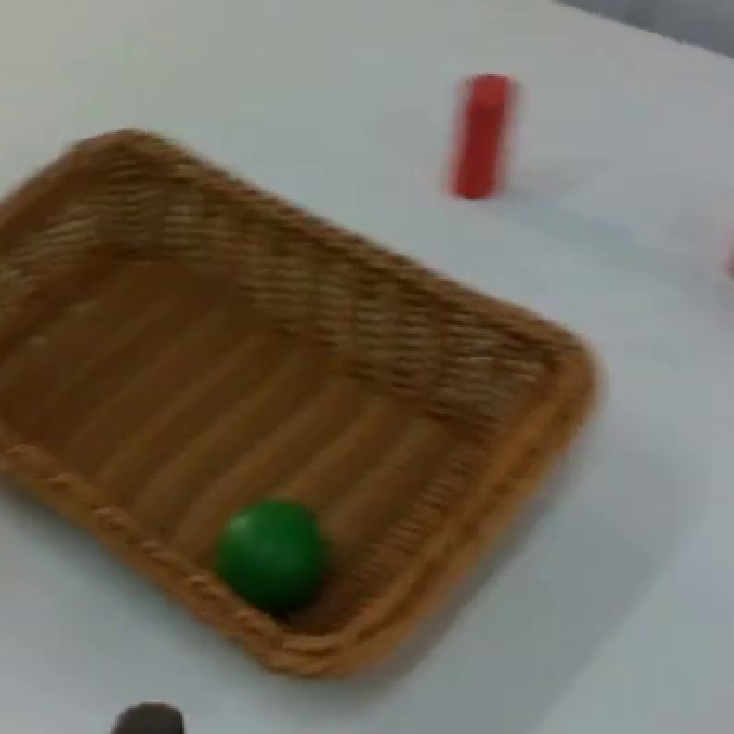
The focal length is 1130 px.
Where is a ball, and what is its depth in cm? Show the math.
Pixel: (272, 550)
Endpoints: (224, 530), (325, 580)
Size in pixels = sqrt((325 - 224)^2 + (580 - 530)^2) = 113 px
True size: about 4.5 cm
Distance from the camera = focal length * true size / size in pixels = 1130 * 4.5 / 113 = 45.0 cm
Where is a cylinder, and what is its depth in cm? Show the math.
Pixel: (482, 136)
Endpoints: (471, 199), (491, 75)
Size in pixels = sqrt((491 - 471)^2 + (199 - 75)^2) = 126 px
True size: about 6.8 cm
Distance from the camera = focal length * true size / size in pixels = 1130 * 6.8 / 126 = 61.0 cm
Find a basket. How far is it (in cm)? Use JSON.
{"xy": [129, 147], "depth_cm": 57.9}
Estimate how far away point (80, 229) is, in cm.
58.9
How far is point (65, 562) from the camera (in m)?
0.490
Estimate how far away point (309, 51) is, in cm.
75.8
